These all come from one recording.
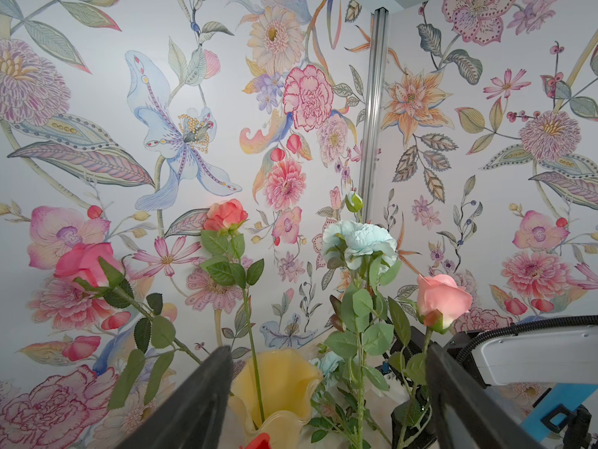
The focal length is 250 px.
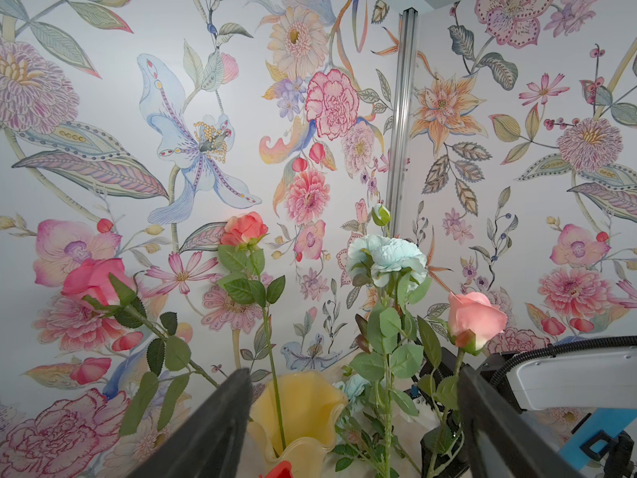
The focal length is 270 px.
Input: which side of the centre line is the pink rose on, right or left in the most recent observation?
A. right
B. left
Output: A. right
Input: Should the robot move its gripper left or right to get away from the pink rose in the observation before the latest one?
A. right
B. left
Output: B. left
